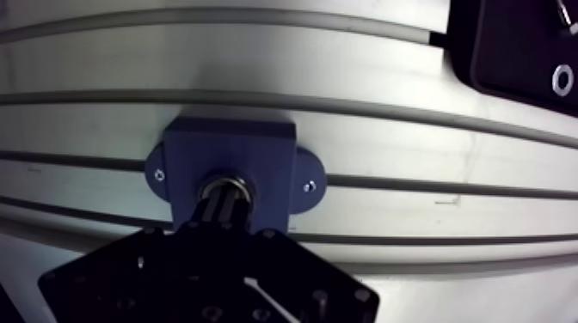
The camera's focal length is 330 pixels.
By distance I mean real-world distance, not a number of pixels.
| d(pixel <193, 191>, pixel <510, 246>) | 10.7 in. |
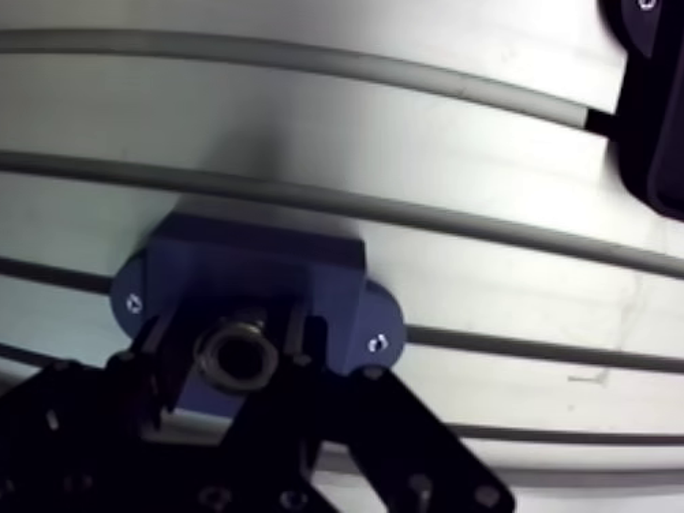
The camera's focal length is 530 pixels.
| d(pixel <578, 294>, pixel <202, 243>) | 5.9 in. |
